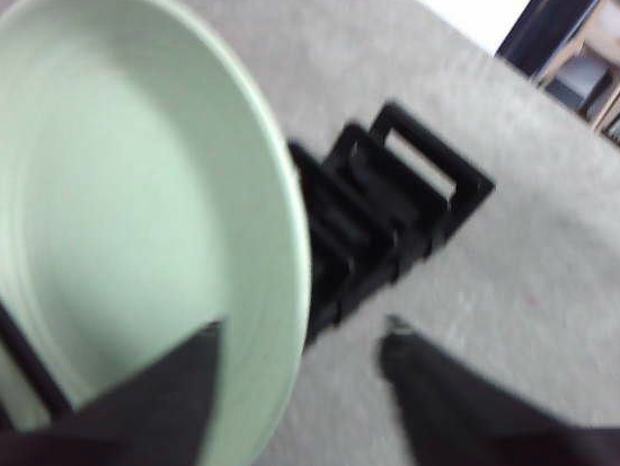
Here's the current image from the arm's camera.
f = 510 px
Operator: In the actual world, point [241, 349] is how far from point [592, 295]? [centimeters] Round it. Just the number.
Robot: 44
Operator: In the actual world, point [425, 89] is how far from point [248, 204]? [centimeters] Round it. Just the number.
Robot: 57
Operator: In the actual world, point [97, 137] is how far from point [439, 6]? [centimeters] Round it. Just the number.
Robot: 105
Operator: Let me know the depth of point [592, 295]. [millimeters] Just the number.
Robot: 496
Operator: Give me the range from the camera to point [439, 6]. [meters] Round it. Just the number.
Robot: 1.09
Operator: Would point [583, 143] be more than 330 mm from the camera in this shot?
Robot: Yes
